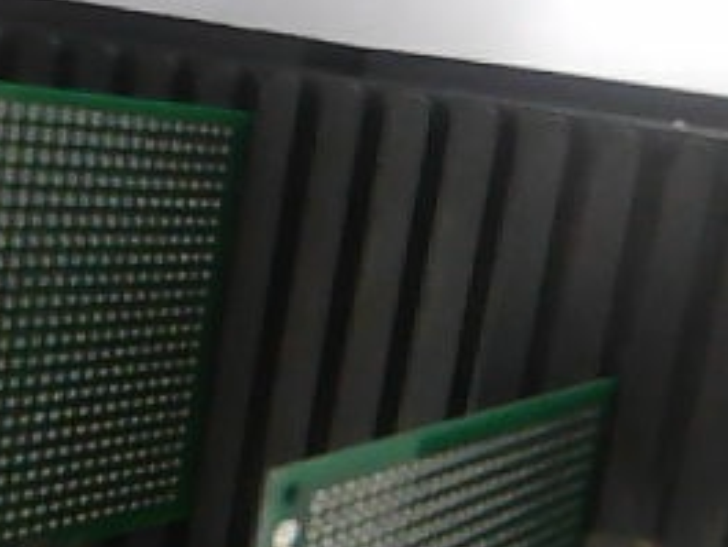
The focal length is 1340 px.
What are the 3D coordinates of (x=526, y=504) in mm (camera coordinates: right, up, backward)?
(20, -28, -166)

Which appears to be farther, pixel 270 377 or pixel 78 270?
pixel 270 377

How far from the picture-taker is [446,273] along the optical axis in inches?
7.24

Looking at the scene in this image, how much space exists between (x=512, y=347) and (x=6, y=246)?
68 millimetres

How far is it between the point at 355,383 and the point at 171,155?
0.133ft

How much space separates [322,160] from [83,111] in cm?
3.6

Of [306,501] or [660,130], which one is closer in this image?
[306,501]

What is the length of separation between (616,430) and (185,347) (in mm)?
61

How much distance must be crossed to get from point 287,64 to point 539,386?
0.06m

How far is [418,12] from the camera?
221 millimetres

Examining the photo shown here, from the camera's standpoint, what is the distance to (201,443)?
0.20 m

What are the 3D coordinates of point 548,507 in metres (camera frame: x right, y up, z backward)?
(0.023, -0.030, -0.172)

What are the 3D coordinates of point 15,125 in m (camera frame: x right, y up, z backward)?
(-0.041, 0.017, -0.158)

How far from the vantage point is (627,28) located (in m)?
0.21

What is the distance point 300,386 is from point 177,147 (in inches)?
1.49

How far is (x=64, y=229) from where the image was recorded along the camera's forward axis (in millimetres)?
168

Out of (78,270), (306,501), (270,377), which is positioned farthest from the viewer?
(270,377)

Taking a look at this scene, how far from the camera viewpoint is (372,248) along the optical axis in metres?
0.19

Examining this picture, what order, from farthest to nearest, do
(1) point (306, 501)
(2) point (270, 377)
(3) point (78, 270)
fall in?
(2) point (270, 377)
(3) point (78, 270)
(1) point (306, 501)

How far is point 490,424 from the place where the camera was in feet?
0.50

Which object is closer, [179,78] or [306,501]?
[306,501]

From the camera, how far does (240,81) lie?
7.54 inches

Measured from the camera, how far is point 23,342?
16.6cm
